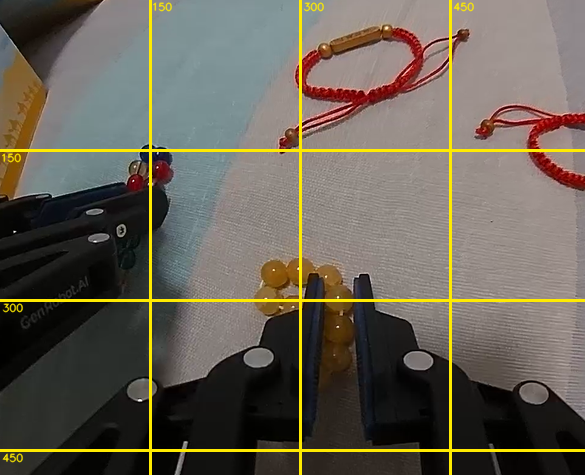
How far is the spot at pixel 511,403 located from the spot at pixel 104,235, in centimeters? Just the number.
11.6
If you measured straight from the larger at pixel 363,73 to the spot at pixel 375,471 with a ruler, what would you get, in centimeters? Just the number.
17.4
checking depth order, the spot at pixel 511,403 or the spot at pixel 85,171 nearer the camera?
spot at pixel 511,403
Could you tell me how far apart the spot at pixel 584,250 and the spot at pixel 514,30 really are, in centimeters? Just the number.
14.3
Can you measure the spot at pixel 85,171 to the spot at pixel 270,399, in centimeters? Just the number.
18.5
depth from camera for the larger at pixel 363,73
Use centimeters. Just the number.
17.3
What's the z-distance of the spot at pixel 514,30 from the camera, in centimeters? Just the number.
16.8
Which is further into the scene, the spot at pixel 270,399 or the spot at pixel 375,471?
spot at pixel 375,471
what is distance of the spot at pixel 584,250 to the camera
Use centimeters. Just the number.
11.1
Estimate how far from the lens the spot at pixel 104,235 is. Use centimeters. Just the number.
10.6
